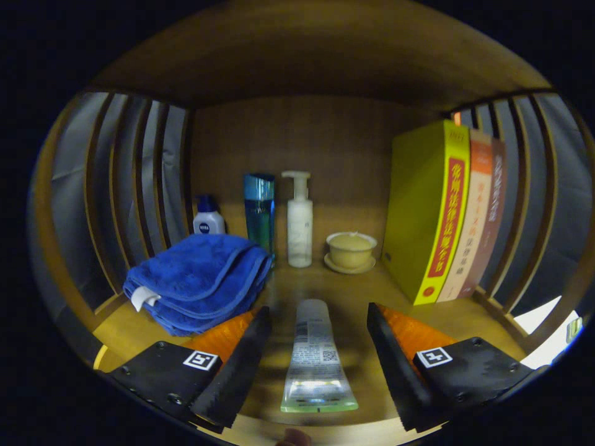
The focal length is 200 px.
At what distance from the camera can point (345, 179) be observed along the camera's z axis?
340 mm

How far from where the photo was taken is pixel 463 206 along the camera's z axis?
17.2 cm

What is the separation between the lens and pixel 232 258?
22.3 centimetres

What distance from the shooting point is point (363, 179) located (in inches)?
13.19

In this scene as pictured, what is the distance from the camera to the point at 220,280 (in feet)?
0.669

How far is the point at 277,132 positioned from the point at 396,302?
1.207ft

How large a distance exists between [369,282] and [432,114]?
1.259 ft

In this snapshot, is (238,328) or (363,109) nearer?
(238,328)

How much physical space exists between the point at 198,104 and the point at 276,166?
0.236 m

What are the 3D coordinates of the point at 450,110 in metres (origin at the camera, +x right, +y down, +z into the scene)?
(0.276, -0.252, 0.239)

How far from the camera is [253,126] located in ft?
1.084

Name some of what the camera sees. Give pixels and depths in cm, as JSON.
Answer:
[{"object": "table", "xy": [351, 291], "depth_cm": 27.5}]

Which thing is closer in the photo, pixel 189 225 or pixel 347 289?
pixel 347 289

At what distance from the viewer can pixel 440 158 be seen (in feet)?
0.552

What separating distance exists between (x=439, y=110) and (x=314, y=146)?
0.871 feet

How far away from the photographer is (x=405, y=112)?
0.283 m

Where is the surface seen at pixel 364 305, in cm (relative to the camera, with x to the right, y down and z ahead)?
(8.7, 12.5, 23.7)

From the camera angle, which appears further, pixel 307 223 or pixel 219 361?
pixel 307 223
